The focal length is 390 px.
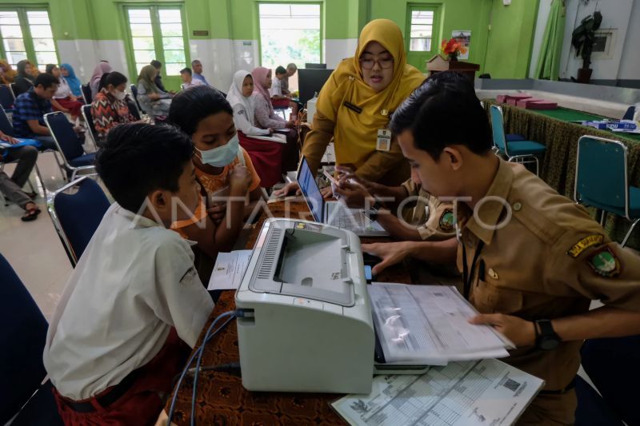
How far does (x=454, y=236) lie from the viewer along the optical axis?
1.24m

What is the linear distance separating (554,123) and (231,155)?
10.4ft

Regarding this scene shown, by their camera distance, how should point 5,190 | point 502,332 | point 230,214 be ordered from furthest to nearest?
point 5,190
point 230,214
point 502,332

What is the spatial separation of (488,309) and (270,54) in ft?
30.0

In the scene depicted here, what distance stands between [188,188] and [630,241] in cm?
305

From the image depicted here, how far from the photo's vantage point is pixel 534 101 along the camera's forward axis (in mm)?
4250

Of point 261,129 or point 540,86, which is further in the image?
point 540,86

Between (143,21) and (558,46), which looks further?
(143,21)

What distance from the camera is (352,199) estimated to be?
1.43 metres

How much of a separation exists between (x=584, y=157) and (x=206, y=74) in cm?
808

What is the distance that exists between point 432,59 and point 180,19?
6252mm

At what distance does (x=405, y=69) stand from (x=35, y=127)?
4.29 meters

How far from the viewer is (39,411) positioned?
3.26 ft

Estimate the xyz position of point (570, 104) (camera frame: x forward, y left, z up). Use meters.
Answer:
(4.54, -2.93, 1.27)

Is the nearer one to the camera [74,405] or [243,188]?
[74,405]

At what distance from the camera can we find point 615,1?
17.3ft

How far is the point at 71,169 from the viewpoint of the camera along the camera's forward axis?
3598mm

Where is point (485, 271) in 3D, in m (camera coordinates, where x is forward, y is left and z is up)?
(0.90, -0.38, -0.13)

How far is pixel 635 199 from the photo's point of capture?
7.80ft

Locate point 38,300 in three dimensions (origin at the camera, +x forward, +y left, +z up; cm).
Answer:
(221, 160, -50)

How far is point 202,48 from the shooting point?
28.3 feet

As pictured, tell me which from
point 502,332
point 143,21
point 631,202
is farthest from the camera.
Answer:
point 143,21

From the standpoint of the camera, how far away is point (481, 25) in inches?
328
